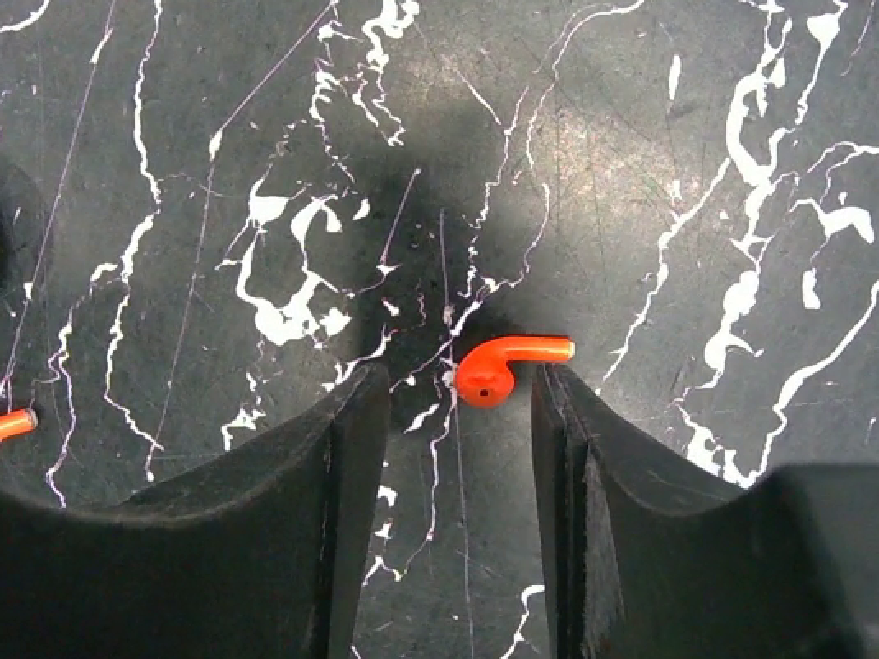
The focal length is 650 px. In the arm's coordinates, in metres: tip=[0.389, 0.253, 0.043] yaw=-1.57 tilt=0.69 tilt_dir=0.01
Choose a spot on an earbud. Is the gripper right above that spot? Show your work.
Earbud: pixel (483, 375)
Where the gripper would land: (461, 346)
Gap right in the image ≈ 0.006 m
Gap up in the image ≈ -0.005 m
Image right, in the arm's axes = (cos(yaw), sin(yaw)) = (cos(-1.57), sin(-1.57)) = (0.001, -1.000)
Image up, in the arm's axes = (-sin(yaw), cos(yaw)) = (1.000, 0.001)
Move = gap right · image right + gap up · image up = 0.006 · (0.001, -1.000) + (-0.005) · (1.000, 0.001) = (-0.005, -0.006) m
Goal = tip + move = (0.389, 0.253) + (-0.005, -0.006) = (0.384, 0.247) m
Length of the move = √((-0.005)² + (-0.006)²) = 0.008 m
Lined up (within 0.02 m)? 0.008 < 0.02, so yes
